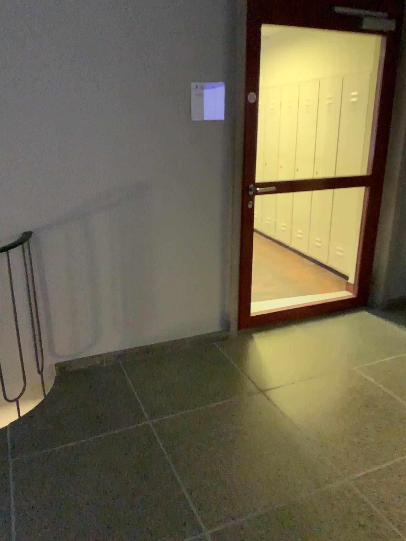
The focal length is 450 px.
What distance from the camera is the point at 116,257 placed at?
9.00ft

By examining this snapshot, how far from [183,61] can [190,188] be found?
2.38ft

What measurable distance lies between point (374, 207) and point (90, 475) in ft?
8.94

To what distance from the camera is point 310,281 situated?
4.36 metres

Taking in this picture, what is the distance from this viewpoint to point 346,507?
71.1 inches

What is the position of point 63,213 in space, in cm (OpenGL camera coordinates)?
(-79, 29, -254)

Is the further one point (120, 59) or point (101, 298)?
point (101, 298)

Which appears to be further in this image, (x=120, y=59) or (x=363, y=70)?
(x=363, y=70)

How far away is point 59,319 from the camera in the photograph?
107 inches

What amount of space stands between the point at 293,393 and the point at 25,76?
7.32 ft

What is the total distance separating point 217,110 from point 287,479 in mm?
2046

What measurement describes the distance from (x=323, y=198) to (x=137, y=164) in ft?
8.41

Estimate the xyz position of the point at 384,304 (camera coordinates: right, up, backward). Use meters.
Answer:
(1.49, -0.33, -3.66)

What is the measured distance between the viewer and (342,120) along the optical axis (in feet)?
13.5

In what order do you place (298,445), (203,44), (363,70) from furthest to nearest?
(363,70) → (203,44) → (298,445)

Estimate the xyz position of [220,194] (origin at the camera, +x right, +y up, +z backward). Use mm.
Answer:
(115, 455, -2906)

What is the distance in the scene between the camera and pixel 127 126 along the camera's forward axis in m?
2.54

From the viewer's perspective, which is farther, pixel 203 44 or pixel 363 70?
pixel 363 70

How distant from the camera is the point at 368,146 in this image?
3.38 metres

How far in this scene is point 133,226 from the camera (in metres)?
2.72

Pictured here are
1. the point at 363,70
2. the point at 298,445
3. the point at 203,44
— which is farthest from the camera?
the point at 363,70

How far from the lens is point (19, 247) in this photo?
8.13 ft

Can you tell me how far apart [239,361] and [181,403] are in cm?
58
